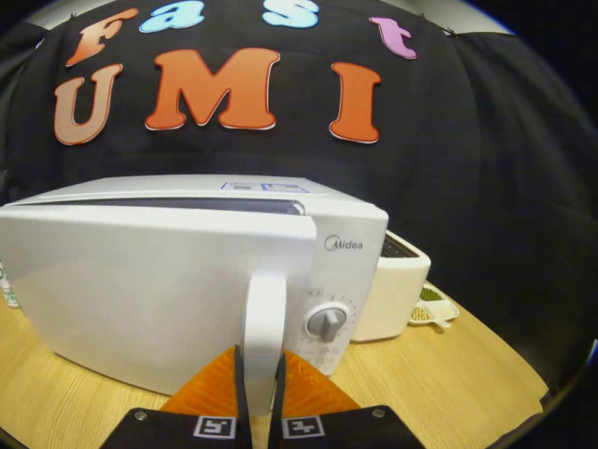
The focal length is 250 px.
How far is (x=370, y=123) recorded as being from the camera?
0.670 m

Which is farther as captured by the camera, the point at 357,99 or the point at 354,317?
the point at 357,99

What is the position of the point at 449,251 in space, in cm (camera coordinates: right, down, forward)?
(55.8, 9.7, 80.1)

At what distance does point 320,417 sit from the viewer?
6.5 cm

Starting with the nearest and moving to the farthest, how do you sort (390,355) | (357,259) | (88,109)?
1. (357,259)
2. (390,355)
3. (88,109)

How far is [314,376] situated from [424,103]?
2.984 feet

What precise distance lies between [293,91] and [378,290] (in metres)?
0.596

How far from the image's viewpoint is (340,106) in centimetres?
63.6

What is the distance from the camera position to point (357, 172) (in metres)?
0.699

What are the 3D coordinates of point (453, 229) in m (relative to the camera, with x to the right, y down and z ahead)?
(0.562, 0.005, 0.782)

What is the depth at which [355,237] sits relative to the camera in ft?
0.622

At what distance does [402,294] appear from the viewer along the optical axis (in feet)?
1.035

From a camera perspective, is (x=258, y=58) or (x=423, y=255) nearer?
(x=423, y=255)

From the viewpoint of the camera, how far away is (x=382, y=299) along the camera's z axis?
1.025 ft

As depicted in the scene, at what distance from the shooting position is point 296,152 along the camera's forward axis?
2.122ft

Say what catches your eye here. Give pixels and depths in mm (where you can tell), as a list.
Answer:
- white toaster-like appliance (394,291): 312 mm
- wooden table (449,391)
- white microwave (189,268)
- grey control knob (327,321): 198 mm

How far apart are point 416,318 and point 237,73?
0.760 metres

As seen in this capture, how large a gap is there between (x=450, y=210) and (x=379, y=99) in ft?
1.560
